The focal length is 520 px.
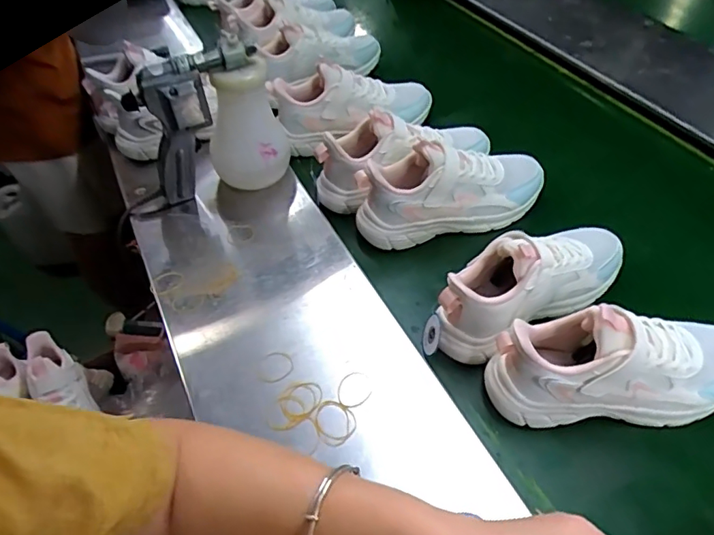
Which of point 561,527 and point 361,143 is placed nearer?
point 561,527

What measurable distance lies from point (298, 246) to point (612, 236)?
14.79 inches

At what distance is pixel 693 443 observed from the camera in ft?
1.668

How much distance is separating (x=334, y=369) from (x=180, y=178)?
1.074 feet

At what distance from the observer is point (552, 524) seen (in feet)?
0.986

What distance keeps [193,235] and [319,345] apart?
0.238 meters

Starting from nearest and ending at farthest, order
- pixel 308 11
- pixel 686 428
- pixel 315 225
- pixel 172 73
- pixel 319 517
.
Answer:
1. pixel 319 517
2. pixel 686 428
3. pixel 172 73
4. pixel 315 225
5. pixel 308 11

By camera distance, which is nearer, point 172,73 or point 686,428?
point 686,428

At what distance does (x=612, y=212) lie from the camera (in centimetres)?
71.0

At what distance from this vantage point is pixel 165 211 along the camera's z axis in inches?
27.50

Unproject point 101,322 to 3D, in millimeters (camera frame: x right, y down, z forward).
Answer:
(-638, 137, 1310)

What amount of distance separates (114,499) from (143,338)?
0.711 metres

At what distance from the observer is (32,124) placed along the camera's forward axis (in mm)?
880

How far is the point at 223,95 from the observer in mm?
602

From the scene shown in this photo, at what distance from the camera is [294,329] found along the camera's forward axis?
1.891ft

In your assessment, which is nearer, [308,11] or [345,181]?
[345,181]

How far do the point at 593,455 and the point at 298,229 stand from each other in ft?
1.391

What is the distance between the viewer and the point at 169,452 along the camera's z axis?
347 mm

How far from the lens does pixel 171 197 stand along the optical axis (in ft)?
2.291

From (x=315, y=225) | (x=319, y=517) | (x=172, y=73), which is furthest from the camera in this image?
(x=315, y=225)

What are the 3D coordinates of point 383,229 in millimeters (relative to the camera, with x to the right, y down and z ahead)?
(35, -48, 671)

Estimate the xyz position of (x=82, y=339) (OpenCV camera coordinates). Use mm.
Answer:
(-691, 182, 1315)

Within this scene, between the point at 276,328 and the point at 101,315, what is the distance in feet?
2.959
